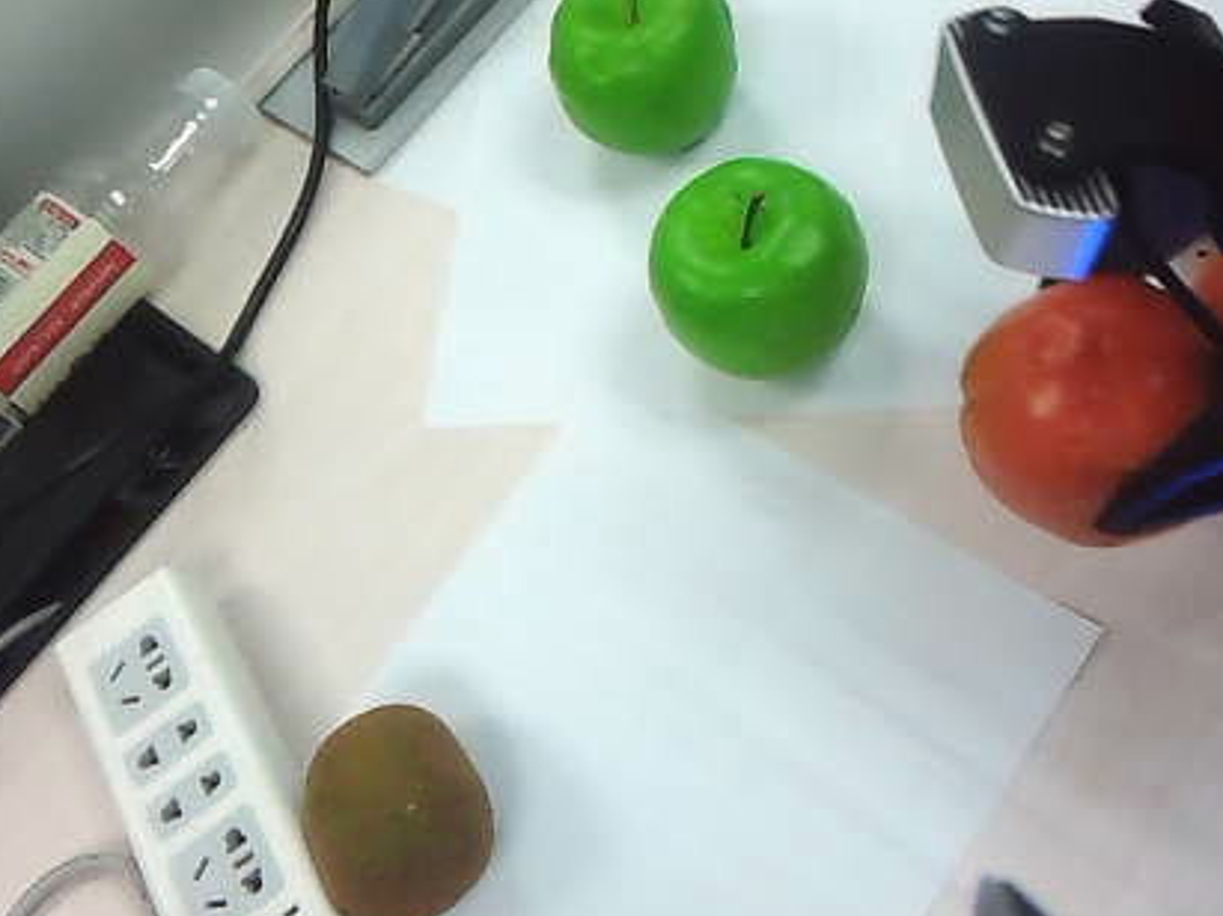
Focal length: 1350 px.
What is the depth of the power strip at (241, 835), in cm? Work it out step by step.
Real size ≈ 5.7 cm
Endpoints: (145, 876), (296, 813)
Size in the image = √((296 − 145)² + (876 − 813)²) = 164 px
Distance = focal length × real size / size in the image = 1350 × 5.7 / 164 = 46.9 cm
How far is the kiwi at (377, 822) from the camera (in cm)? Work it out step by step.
Real size ≈ 5.9 cm
Endpoints: (311, 844), (483, 787)
Size in the image = √((483 − 311)² + (844 − 787)²) = 181 px
Distance = focal length × real size / size in the image = 1350 × 5.9 / 181 = 44.0 cm
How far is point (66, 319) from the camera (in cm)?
60.3
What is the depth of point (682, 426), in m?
0.531
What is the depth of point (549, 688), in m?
0.496
